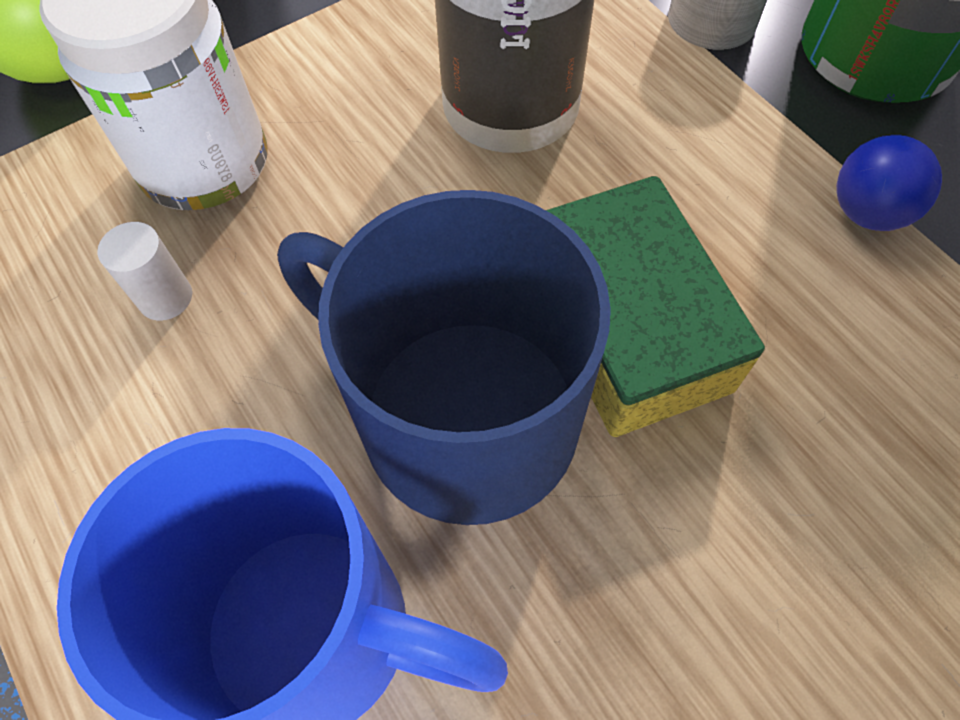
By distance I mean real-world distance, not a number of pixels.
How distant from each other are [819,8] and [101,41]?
31.6cm

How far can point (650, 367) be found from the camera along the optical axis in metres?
0.269

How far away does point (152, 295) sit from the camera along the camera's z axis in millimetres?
307

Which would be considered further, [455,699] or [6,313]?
[6,313]

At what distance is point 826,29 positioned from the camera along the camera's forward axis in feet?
1.187

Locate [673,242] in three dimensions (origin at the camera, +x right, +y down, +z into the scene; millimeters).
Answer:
(74, -45, 293)

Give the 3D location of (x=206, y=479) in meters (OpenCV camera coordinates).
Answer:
(-0.076, 0.033, 0.211)

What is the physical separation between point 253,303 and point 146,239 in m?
0.050

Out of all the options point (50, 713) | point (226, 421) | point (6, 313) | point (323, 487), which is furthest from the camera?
point (6, 313)

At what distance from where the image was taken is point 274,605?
267mm

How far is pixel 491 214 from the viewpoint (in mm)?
249

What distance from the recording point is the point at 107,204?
35.2cm

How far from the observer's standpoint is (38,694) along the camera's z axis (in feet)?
0.849

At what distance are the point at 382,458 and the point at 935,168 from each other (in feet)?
0.823

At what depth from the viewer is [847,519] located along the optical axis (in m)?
0.282

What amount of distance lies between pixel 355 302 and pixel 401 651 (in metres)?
0.115

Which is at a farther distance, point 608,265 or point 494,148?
point 494,148
